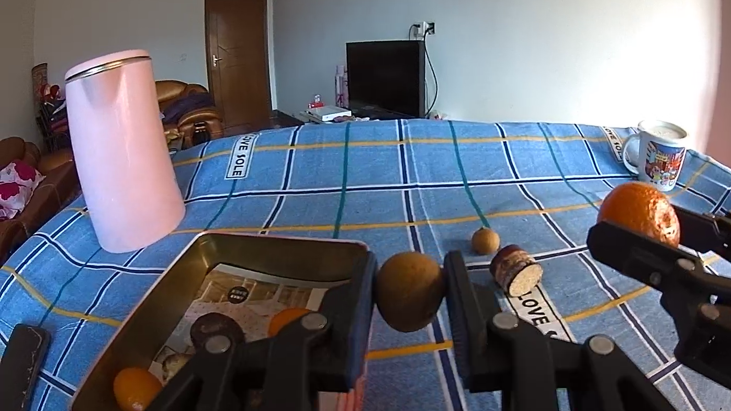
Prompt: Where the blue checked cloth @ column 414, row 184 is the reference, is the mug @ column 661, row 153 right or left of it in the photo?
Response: Right.

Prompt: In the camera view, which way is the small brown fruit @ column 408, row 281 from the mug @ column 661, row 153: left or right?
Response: Left.

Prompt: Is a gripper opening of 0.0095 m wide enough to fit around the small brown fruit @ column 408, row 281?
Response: Nope.

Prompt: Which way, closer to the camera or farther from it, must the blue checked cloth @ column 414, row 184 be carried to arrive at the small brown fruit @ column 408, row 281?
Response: Closer.

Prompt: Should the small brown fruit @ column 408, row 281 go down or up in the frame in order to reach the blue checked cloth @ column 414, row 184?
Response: Up.

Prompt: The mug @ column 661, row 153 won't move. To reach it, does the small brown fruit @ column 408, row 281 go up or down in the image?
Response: Up.

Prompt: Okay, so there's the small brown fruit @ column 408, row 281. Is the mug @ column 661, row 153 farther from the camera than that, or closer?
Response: Farther.

